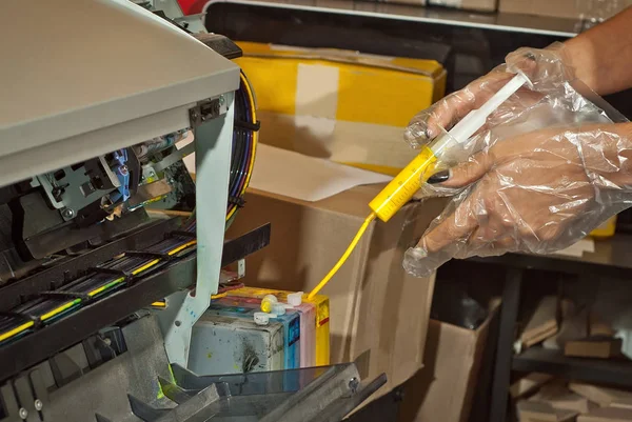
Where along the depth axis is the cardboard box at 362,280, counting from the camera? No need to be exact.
1262 millimeters
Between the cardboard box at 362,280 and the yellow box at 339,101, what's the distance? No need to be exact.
283 millimeters
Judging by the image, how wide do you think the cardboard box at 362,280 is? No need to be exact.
261 millimeters
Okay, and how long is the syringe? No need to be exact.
239 millimeters
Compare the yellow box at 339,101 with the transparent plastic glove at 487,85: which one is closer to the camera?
The transparent plastic glove
